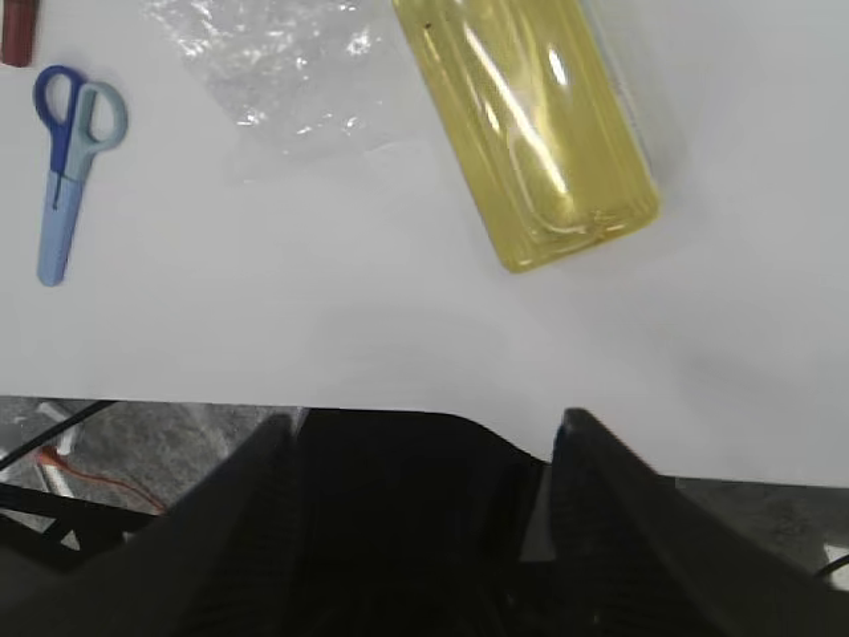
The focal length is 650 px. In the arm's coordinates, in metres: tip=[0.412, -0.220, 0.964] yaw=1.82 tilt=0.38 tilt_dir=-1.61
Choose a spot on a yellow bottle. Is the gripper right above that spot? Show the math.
Yellow bottle: pixel (514, 72)
Where the gripper would land: (539, 262)
Offset right in the picture ≈ -0.013 m
Offset up in the picture ≈ 0.063 m
Picture right, in the arm's axes = (cos(yaw), sin(yaw)) = (cos(1.82), sin(1.82)) = (-0.247, 0.969)
Picture up, in the arm's axes = (-sin(yaw), cos(yaw)) = (-0.969, -0.247)
Move = offset right × picture right + offset up × picture up = -0.013 × (-0.247, 0.969) + 0.063 × (-0.969, -0.247) = (-0.058, -0.028) m
New position = tip + move = (0.412, -0.220) + (-0.058, -0.028) = (0.354, -0.248) m
Length of the move = √((-0.058)² + (-0.028)²) = 0.064 m
Lined up (within 0.02 m)? 0.064 ≥ 0.02, so no
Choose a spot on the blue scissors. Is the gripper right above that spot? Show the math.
Blue scissors: pixel (74, 145)
Where the gripper would land: (539, 262)
Offset right in the picture ≈ -0.253 m
Offset up in the picture ≈ 0.027 m
Picture right, in the arm's axes = (cos(yaw), sin(yaw)) = (cos(1.82), sin(1.82)) = (-0.247, 0.969)
Picture up, in the arm's axes = (-sin(yaw), cos(yaw)) = (-0.969, -0.247)
Move = offset right × picture right + offset up × picture up = -0.253 × (-0.247, 0.969) + 0.027 × (-0.969, -0.247) = (0.036, -0.252) m
New position = tip + move = (0.412, -0.220) + (0.036, -0.252) = (0.448, -0.472) m
Length of the move = √(0.036² + (-0.252)²) = 0.255 m
Lined up (within 0.02 m)? 0.255 ≥ 0.02, so no
